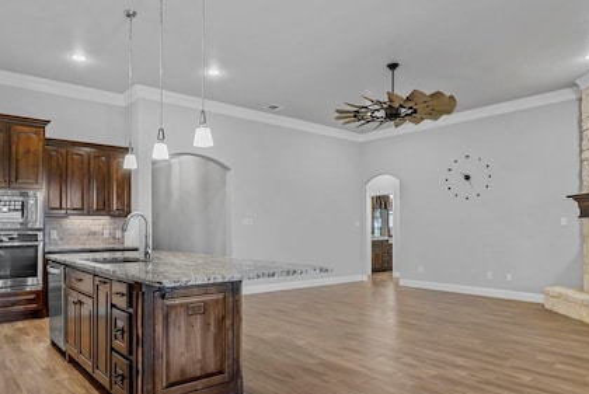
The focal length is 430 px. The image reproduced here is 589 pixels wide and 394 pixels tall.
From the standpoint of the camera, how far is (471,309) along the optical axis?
6.29m

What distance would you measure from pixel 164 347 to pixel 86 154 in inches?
168

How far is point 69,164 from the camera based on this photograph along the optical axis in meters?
5.72

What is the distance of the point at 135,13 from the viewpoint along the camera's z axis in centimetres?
418

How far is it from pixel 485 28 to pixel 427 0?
39.5 inches

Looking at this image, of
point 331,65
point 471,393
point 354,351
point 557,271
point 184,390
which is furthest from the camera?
point 557,271

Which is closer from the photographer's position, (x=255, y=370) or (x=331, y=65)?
(x=255, y=370)

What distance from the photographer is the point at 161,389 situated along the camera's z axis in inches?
98.3

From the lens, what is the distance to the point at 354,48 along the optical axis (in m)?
5.17

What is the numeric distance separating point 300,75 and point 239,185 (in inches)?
91.8

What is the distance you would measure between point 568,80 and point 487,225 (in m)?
2.44

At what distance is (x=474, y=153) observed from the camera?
783 cm

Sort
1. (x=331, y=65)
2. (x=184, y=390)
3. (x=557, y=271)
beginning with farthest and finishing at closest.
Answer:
(x=557, y=271) > (x=331, y=65) > (x=184, y=390)

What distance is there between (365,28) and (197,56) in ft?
6.58

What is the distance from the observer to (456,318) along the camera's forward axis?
5629 millimetres

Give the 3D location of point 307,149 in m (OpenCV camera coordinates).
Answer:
(0.24, -0.94, 8.69)

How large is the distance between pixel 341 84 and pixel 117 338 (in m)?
4.88

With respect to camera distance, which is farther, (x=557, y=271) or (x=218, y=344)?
(x=557, y=271)

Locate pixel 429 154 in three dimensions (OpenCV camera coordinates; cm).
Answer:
(252, -78, 843)

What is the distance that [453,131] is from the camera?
8123 mm

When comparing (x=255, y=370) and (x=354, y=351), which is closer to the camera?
(x=255, y=370)

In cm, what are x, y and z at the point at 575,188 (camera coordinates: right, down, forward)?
(407, -11, 669)

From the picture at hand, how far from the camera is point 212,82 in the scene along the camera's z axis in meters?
6.14
